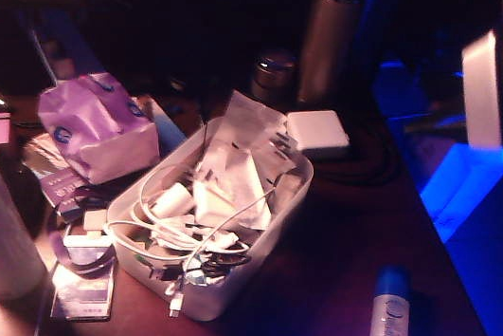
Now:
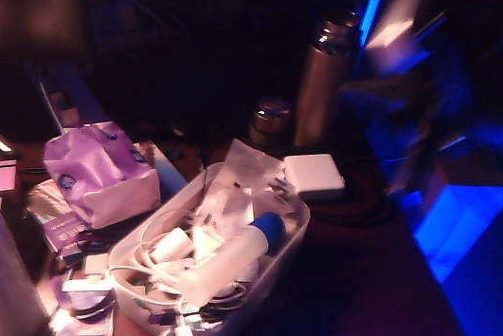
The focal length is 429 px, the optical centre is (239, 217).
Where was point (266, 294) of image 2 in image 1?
[268, 252]
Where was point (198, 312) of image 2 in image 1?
[200, 268]
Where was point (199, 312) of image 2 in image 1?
[201, 268]
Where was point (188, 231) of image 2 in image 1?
[188, 187]
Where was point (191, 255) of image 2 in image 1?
[192, 212]
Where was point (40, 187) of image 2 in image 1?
[35, 141]
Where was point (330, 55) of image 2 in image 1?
[337, 2]
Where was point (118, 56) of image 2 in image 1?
[114, 5]
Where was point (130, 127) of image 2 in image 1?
[127, 81]
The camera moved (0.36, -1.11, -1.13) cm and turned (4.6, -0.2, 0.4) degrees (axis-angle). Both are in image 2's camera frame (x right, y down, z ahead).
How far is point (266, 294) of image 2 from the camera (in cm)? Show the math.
Match in image 1: (268, 252)
Lens distortion: small
Corrected for the turn = (268, 252) rotated by (-4.6, 0.2, -0.4) degrees = (270, 287)
Shift in y = 287 - 294 = -7 px, too small to triangulate
Depth by eye ≈ 52.4 cm
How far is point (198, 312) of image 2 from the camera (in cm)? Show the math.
Match in image 1: (200, 268)
Lens distortion: small
Corrected for the turn = (200, 268) rotated by (-4.6, 0.2, -0.4) degrees = (201, 304)
Shift in y = 304 - 312 = -8 px, too small to triangulate
Depth by eye ≈ 42.0 cm
